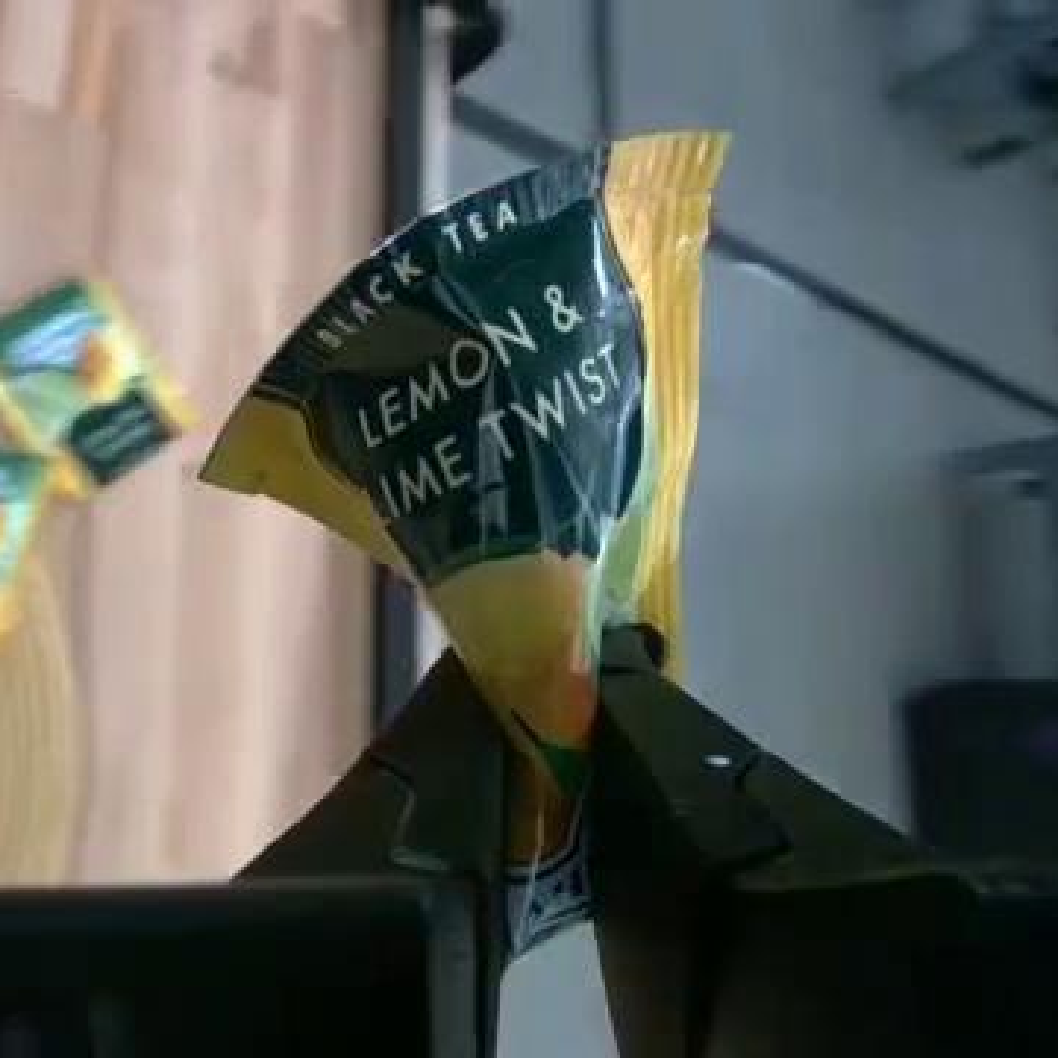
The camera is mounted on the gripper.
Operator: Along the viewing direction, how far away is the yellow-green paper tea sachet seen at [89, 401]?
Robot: around 0.383m
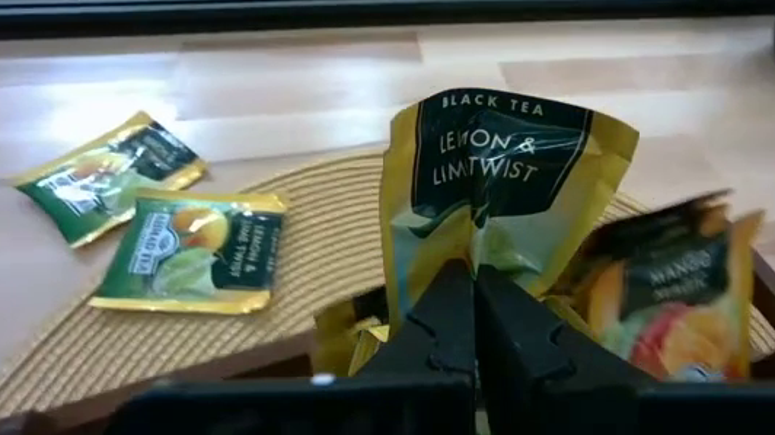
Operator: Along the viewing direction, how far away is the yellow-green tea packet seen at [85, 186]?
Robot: around 0.248m
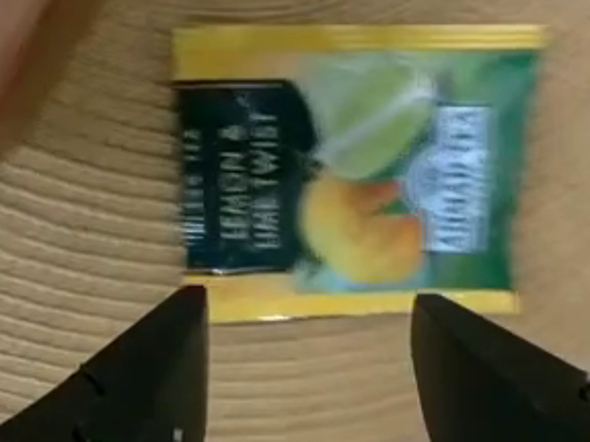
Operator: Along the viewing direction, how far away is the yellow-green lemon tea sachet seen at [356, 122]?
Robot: around 0.141m
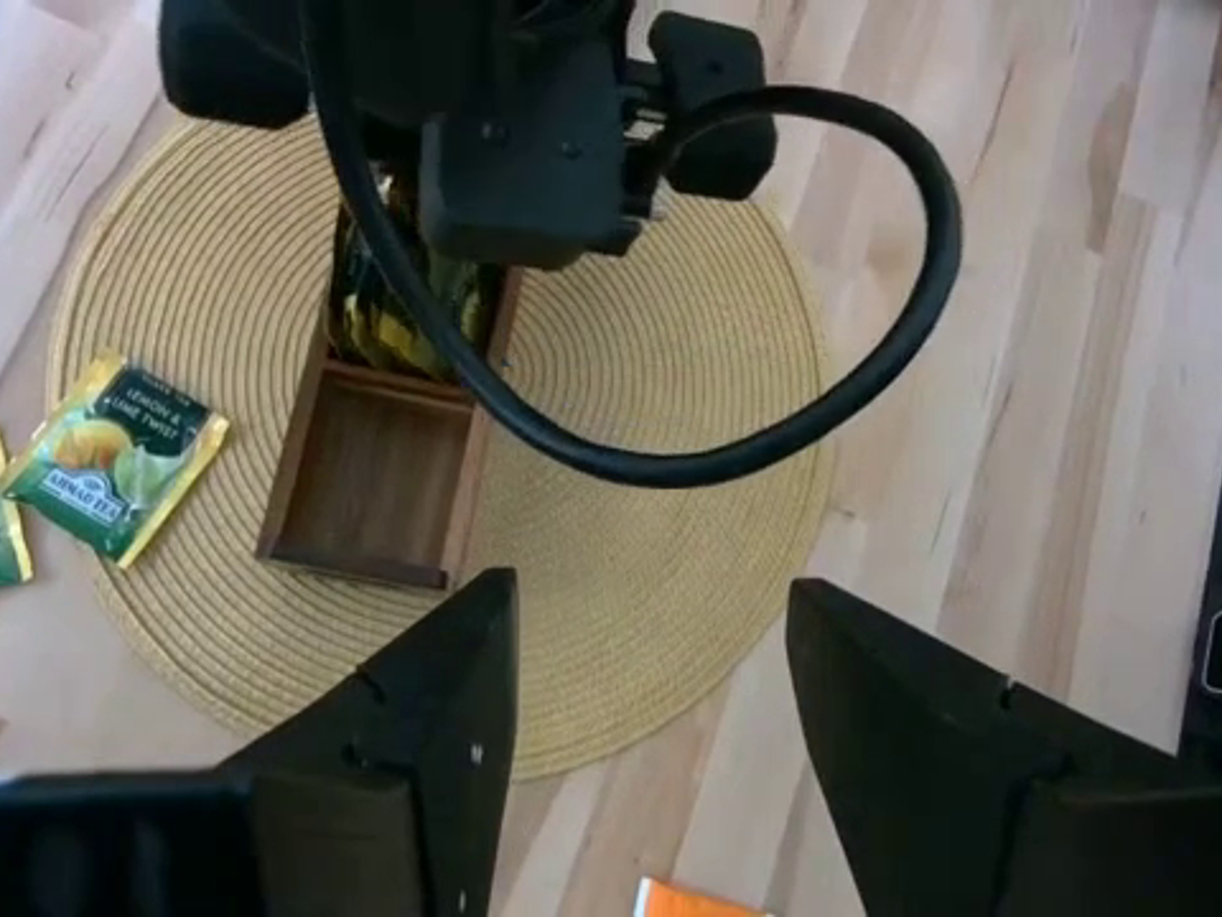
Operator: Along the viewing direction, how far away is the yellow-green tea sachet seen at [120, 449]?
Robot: around 0.356m
